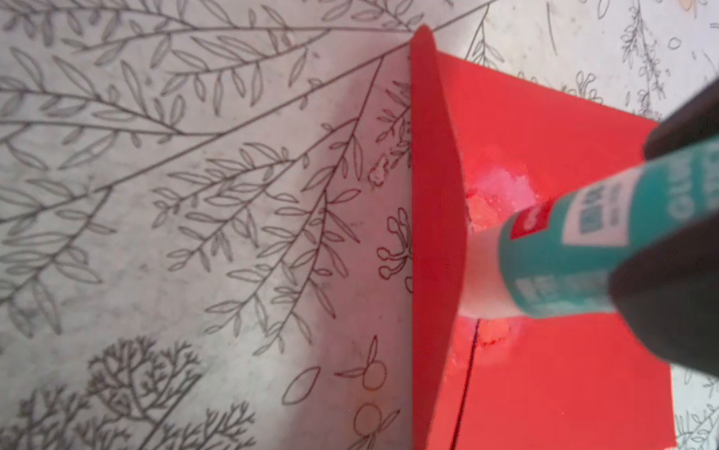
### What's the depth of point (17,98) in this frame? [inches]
3.1 inches

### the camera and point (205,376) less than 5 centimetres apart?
no

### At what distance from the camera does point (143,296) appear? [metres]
0.085 metres

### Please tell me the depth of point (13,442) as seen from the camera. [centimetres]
7.8 centimetres

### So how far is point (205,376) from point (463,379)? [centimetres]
5.7 centimetres

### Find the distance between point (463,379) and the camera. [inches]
4.2 inches

